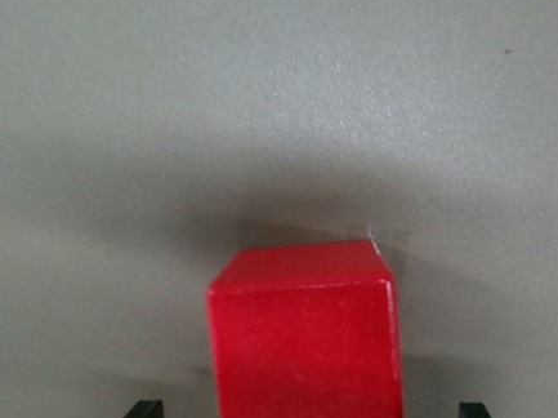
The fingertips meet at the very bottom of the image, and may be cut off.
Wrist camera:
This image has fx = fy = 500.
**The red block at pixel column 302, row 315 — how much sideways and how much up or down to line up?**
0.0 inches to the left / 1.6 inches up

